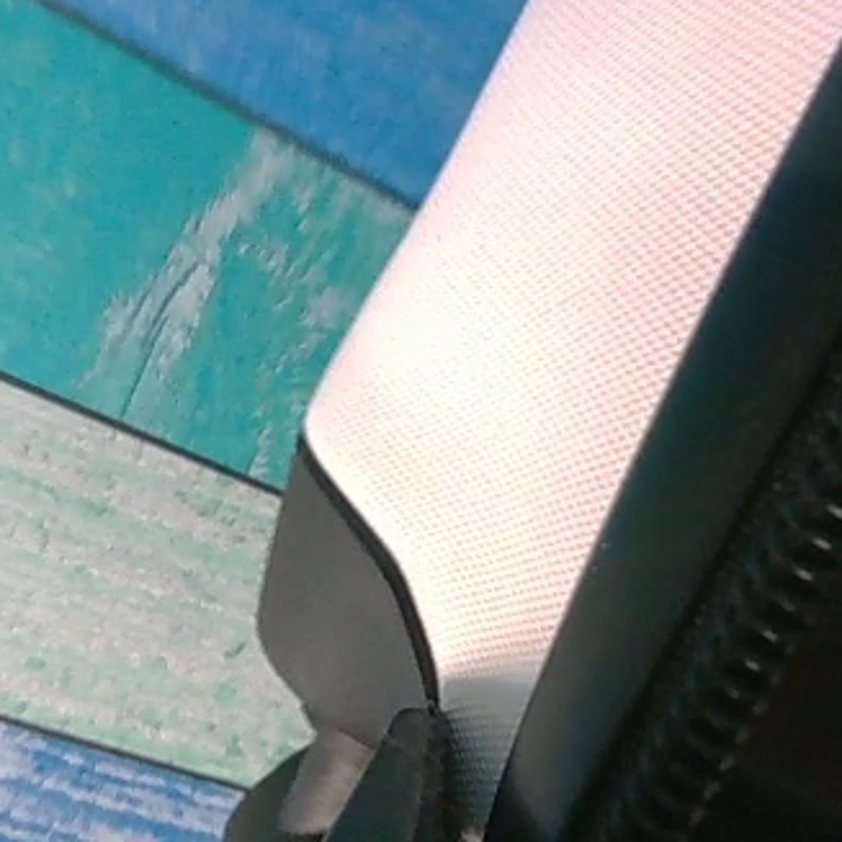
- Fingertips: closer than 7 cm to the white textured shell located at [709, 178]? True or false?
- true
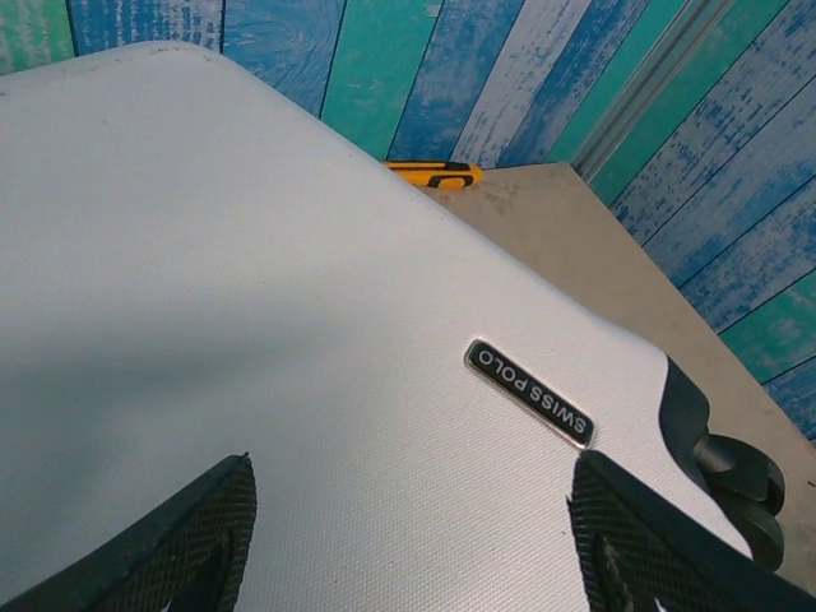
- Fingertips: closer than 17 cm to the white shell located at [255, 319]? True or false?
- true
